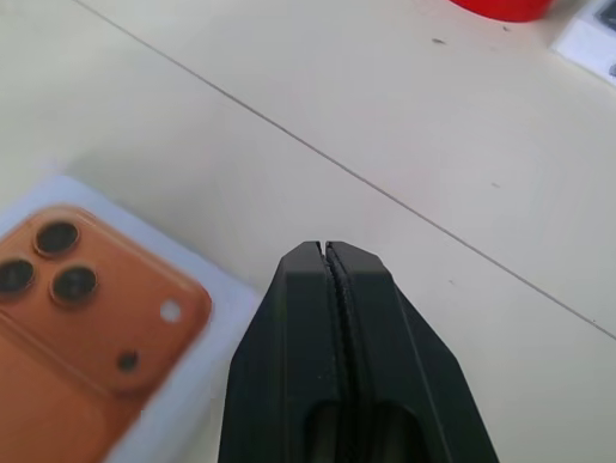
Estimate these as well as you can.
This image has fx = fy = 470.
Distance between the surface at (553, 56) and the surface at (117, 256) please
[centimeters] 32.7cm
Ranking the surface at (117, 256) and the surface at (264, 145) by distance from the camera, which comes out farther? the surface at (264, 145)
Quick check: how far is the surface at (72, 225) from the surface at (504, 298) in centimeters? 17.8cm
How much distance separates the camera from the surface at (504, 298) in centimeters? 21.1cm
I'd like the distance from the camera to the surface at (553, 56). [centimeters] 33.8cm
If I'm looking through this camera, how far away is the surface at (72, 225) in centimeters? 15.8cm
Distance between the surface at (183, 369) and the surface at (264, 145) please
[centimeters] 12.6cm
